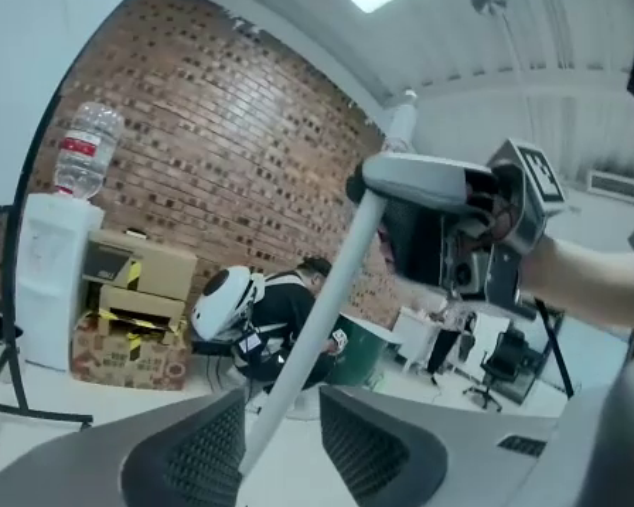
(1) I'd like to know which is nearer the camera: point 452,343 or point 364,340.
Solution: point 364,340
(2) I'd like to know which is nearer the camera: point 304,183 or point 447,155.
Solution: point 304,183
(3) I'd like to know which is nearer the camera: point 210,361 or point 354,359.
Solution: point 210,361
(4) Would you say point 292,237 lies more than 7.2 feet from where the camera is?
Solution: no
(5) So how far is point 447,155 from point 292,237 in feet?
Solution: around 8.1 feet
